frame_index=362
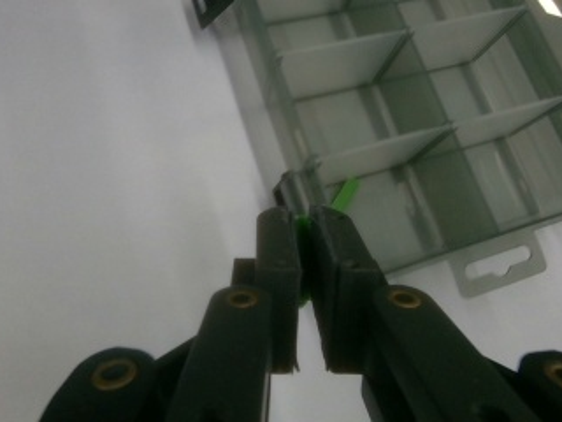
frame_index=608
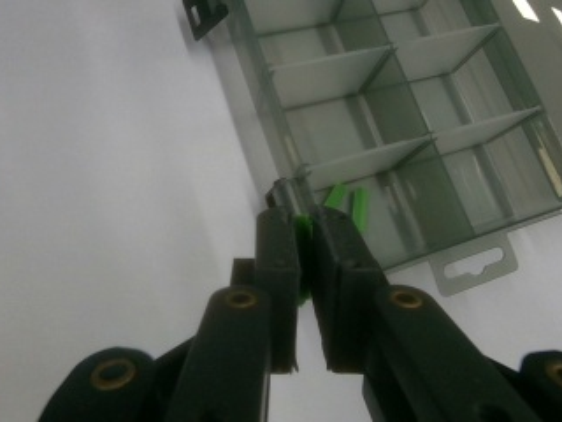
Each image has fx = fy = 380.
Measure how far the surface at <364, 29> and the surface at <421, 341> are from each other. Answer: 18.3 cm.
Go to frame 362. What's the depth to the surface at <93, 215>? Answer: 16.9 cm.
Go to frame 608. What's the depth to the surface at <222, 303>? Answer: 6.6 cm.
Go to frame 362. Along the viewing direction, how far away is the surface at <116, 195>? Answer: 17.3 cm.
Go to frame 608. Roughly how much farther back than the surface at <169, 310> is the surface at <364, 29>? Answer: 2.6 cm.
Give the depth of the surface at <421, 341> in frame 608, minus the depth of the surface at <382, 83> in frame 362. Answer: -14.4 cm.
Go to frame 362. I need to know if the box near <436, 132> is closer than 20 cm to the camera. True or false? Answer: True.
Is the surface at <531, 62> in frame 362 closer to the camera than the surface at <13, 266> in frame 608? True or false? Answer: False.
